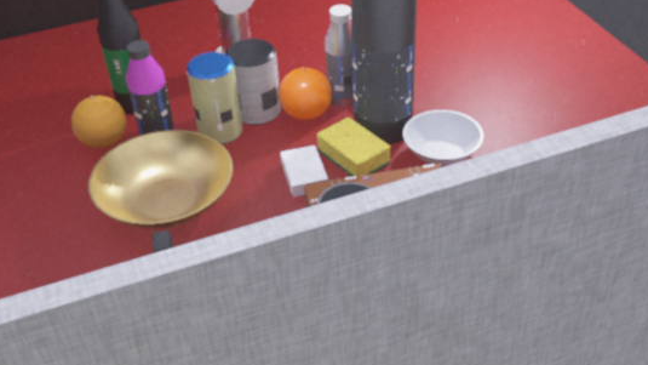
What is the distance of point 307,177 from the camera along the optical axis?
44.06 inches

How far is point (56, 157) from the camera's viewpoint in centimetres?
121.2

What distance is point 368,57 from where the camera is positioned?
1.11 metres

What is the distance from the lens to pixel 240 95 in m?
1.21

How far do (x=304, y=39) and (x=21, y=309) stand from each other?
3.254 feet

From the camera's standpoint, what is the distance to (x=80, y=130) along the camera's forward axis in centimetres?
118.1

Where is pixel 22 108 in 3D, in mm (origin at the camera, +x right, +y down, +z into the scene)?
(-478, -117, 1309)

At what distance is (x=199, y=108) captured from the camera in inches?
46.36

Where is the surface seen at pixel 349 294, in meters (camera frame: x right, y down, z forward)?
(0.019, 0.081, 0.599)

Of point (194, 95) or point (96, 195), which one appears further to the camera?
point (194, 95)

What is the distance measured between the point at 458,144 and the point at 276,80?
0.28 m

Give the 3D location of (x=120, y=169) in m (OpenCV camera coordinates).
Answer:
(-0.282, -0.018, 1.145)

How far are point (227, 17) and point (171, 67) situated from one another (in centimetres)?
16.6

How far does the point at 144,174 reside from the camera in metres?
1.16

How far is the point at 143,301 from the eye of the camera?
0.53 m

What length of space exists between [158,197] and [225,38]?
0.30 meters

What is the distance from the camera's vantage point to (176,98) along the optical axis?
4.297 feet

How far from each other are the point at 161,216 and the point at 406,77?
0.38 metres

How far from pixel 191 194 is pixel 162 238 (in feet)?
0.40
